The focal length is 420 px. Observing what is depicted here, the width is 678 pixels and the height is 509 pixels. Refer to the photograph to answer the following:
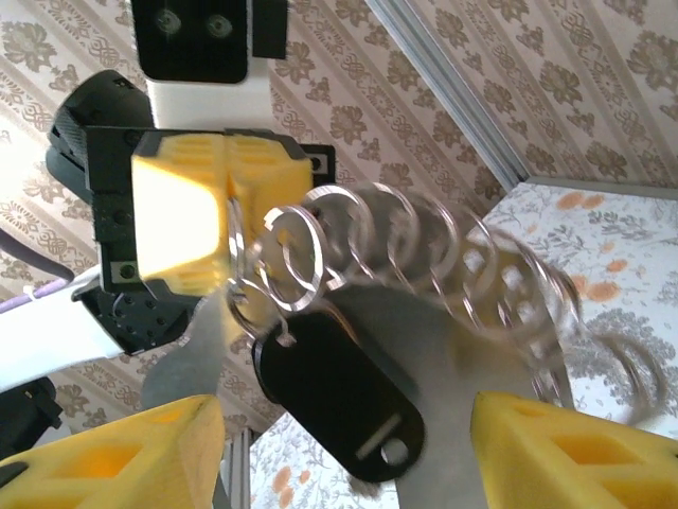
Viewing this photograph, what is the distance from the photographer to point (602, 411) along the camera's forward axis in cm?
37.2

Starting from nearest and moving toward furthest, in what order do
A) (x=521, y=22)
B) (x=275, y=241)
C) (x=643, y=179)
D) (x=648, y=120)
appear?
(x=275, y=241)
(x=648, y=120)
(x=521, y=22)
(x=643, y=179)

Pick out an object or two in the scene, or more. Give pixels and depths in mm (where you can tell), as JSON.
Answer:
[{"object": "wire rings", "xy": [281, 261]}, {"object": "round metal plate", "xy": [466, 350], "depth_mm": 102}]

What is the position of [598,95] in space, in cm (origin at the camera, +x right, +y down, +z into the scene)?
(32.1, -19.8, 51.3)

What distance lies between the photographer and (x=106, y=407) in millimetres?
759

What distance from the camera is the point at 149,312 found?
25.8cm

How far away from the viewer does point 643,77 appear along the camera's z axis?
44.4 centimetres

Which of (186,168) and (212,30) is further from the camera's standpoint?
(212,30)

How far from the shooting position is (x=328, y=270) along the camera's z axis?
93 mm

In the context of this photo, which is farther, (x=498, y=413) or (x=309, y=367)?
(x=309, y=367)

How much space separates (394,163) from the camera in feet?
2.523

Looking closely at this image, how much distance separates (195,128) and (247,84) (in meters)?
0.028

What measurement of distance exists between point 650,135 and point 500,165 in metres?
0.311

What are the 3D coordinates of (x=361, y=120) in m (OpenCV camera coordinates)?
(0.035, -0.238, 0.737)

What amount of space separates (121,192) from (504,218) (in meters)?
0.663

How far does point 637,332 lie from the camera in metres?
0.402

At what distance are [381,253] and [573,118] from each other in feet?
2.009

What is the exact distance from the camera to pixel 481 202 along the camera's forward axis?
0.825m
